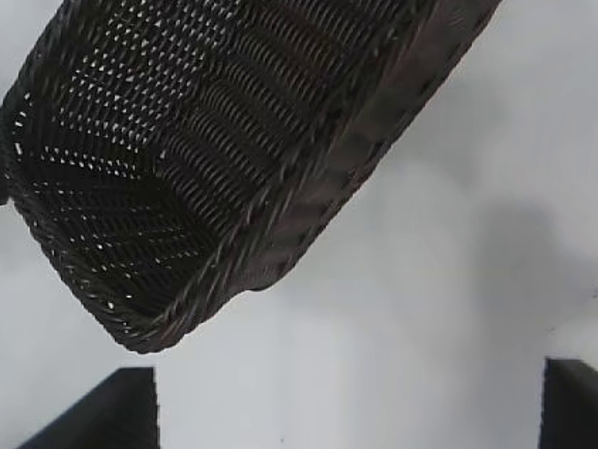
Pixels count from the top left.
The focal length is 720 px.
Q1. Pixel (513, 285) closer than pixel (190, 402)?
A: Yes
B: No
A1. A

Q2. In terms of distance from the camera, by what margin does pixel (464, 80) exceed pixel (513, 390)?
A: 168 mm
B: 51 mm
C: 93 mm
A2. B

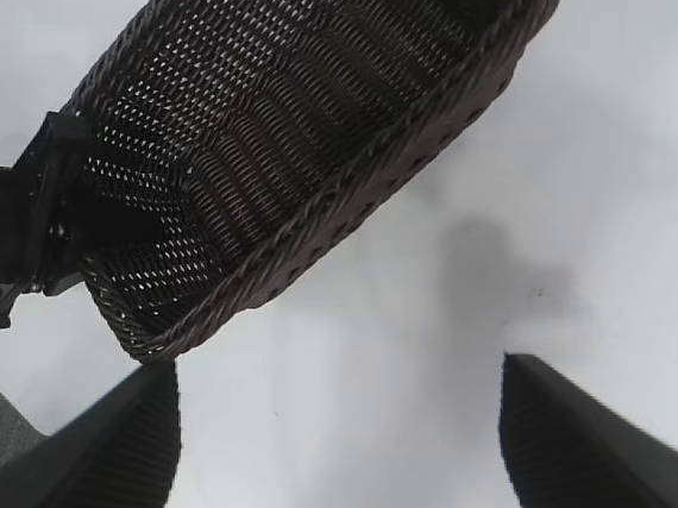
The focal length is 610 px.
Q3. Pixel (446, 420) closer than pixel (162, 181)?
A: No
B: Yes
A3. B

